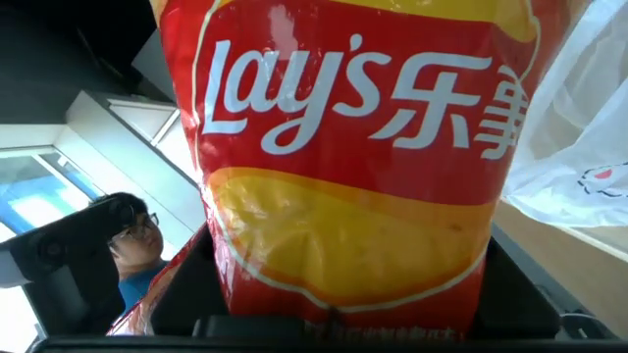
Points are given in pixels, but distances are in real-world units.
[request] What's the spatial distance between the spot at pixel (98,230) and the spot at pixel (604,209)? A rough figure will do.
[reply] Around 41 cm, point to point.
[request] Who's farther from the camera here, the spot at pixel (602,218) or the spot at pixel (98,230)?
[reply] The spot at pixel (98,230), it's more distant.
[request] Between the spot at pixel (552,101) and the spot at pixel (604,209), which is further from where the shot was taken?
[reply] The spot at pixel (552,101) is deeper.
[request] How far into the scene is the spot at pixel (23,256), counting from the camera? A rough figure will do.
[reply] The depth is 24 cm.
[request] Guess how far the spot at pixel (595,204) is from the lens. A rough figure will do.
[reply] Roughly 22 cm from the viewpoint.
